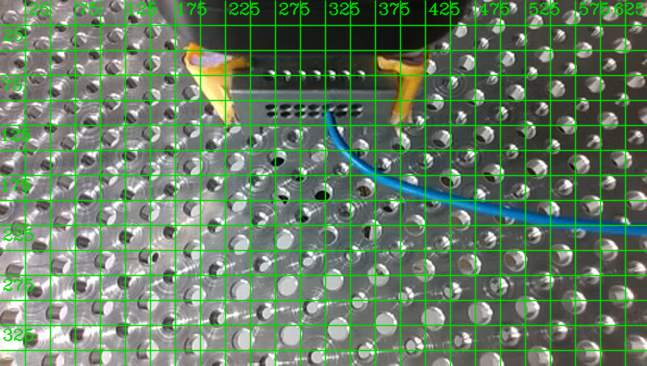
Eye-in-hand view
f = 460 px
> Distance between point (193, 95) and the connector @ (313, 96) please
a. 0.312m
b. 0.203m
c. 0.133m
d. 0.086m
c
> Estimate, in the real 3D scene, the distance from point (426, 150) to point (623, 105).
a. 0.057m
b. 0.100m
b
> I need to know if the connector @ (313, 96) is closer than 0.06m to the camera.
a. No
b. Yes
a
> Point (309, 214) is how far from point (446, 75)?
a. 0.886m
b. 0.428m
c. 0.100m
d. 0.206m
c
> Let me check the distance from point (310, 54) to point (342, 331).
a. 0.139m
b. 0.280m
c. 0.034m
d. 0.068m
a
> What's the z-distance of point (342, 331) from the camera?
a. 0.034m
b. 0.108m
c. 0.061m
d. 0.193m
d
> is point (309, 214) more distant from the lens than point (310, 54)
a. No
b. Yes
b
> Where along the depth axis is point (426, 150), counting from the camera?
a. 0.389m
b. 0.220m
b
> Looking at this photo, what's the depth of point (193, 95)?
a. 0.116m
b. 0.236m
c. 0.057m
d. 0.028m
b
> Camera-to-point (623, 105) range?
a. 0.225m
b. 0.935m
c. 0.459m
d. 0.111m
a
